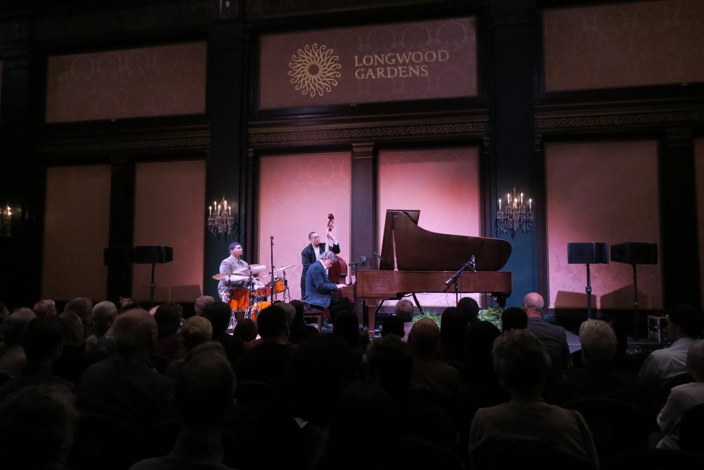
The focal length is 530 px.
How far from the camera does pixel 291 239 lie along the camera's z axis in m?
9.37

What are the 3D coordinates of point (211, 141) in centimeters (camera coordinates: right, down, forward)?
(-251, -167, 948)

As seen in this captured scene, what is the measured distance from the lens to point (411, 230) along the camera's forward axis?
22.5 feet

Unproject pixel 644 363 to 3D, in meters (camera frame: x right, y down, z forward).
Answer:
(1.80, 0.79, 3.26)

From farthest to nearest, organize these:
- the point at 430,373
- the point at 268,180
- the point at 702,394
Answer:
the point at 268,180 > the point at 430,373 > the point at 702,394

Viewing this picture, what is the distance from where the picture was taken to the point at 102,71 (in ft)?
33.5

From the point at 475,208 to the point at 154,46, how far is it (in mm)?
6710

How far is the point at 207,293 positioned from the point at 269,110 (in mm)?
3416

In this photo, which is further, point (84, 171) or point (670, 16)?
point (84, 171)

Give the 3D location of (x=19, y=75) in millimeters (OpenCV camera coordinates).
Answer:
(-6404, -3055, 10172)

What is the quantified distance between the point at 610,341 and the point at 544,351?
82cm

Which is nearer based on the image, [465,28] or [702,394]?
[702,394]

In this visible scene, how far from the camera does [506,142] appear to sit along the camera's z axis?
8.51 meters

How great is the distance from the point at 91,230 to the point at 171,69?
11.2 feet

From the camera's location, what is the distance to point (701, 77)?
811 centimetres

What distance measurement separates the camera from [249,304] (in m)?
7.87

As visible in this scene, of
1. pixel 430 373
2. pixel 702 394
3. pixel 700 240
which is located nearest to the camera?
pixel 702 394

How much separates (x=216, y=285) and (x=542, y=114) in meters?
6.15

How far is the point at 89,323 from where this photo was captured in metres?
4.30

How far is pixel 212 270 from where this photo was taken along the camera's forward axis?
9.25 m

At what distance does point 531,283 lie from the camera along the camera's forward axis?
26.9 feet

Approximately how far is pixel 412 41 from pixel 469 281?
4623 mm
